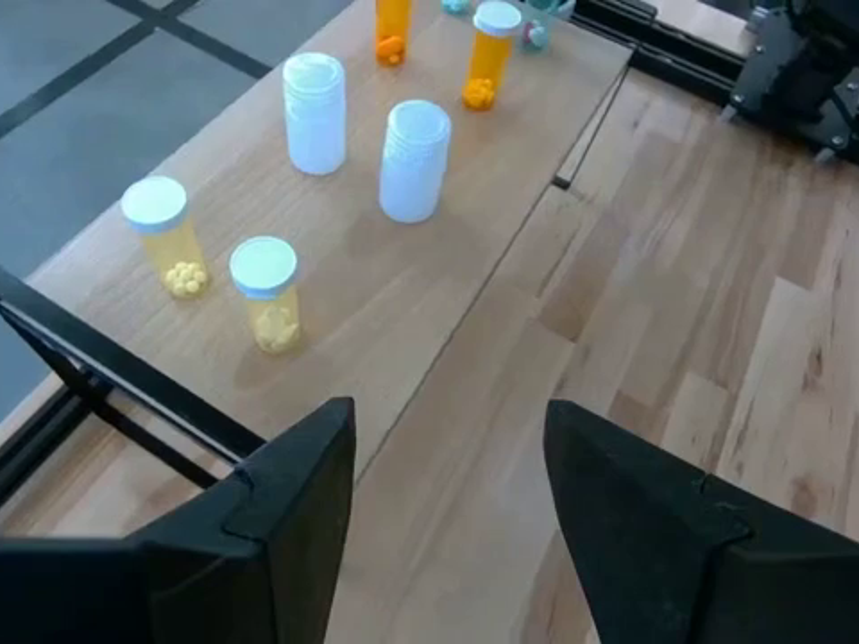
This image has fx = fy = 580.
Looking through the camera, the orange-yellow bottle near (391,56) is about 0.395 m away.
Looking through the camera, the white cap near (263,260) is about 0.235 m away.
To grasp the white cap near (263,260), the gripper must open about 0.027 m.
